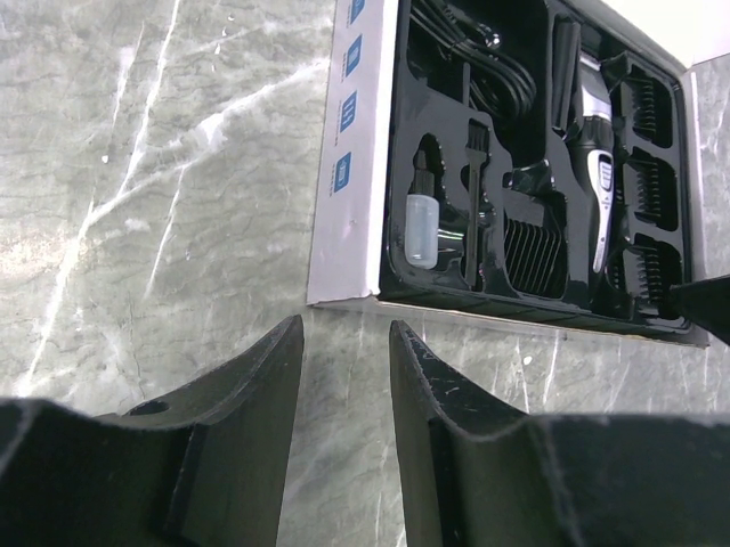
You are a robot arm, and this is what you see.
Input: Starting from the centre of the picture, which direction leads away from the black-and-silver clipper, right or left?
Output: left
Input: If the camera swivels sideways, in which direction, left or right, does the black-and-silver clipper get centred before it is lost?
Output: right
